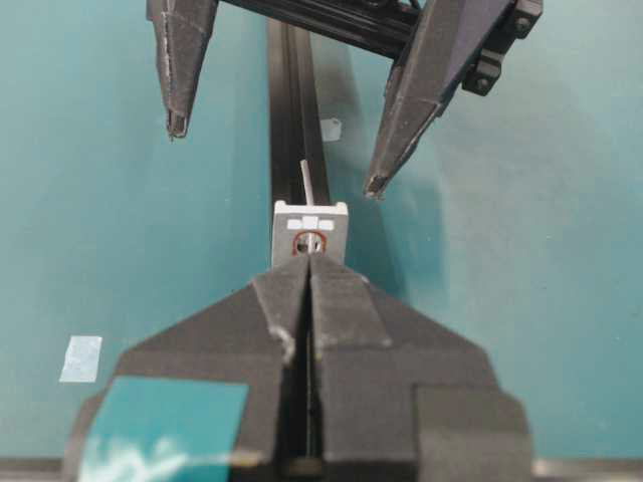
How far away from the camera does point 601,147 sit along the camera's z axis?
31.3 centimetres

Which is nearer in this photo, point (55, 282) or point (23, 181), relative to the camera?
point (55, 282)

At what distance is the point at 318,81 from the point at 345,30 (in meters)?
0.109

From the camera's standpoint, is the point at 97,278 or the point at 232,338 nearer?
the point at 232,338

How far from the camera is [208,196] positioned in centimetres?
26.4

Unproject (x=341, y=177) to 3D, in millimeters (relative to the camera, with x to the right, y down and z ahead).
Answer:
(10, -32, 281)

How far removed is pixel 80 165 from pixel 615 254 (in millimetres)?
220

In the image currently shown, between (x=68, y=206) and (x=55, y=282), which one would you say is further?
(x=68, y=206)

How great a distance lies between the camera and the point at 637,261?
10.11 inches

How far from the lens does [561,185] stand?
0.289 metres

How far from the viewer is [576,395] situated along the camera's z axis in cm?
20.9

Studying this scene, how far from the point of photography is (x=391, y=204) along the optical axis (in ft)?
0.887

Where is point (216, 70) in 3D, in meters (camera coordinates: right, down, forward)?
(-0.052, -0.092, 0.334)

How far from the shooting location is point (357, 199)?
0.271 meters

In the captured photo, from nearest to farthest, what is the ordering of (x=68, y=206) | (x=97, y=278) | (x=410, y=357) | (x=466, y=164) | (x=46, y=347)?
(x=410, y=357)
(x=46, y=347)
(x=97, y=278)
(x=68, y=206)
(x=466, y=164)

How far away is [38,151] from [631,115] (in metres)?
0.287

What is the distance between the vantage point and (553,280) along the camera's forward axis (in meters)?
0.246

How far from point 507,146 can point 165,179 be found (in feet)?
0.519

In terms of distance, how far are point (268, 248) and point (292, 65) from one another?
0.262ft

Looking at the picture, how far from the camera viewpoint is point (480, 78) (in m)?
0.239

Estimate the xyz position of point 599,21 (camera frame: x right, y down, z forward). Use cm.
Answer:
(18.0, -14.6, 41.6)

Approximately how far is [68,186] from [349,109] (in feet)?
0.446

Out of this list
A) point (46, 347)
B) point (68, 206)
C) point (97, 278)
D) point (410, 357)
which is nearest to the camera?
point (410, 357)
